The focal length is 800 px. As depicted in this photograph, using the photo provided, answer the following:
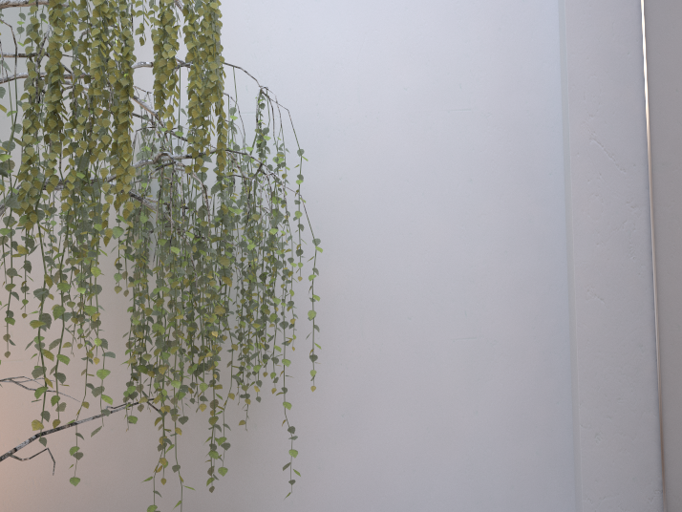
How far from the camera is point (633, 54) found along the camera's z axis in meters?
2.85

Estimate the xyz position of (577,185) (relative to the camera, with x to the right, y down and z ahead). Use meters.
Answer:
(0.83, -0.26, 2.81)

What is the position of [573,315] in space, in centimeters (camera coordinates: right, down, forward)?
(83, 21, 281)

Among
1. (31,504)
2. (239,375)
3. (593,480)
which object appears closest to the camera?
(593,480)

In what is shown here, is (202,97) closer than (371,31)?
Yes

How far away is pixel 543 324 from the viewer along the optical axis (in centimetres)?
294

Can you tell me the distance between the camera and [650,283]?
8.93ft

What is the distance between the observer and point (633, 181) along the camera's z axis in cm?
278

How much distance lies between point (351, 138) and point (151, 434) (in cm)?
127

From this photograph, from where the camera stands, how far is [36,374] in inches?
82.7

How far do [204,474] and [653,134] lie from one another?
1.99 meters

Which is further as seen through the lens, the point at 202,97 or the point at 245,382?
the point at 245,382

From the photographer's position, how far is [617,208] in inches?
109

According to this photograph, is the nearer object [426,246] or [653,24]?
[653,24]

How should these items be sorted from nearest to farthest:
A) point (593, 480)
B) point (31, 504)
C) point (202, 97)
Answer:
point (202, 97) < point (593, 480) < point (31, 504)

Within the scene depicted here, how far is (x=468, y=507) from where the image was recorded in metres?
2.89

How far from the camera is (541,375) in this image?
2.92m

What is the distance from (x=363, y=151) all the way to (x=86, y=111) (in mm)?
1220

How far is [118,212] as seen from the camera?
10.2ft

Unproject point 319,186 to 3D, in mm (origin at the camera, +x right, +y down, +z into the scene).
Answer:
(-74, -257, 3143)

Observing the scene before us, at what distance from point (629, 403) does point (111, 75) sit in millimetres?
1882

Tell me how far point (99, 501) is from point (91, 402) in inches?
13.6

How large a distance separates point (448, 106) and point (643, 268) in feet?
3.23
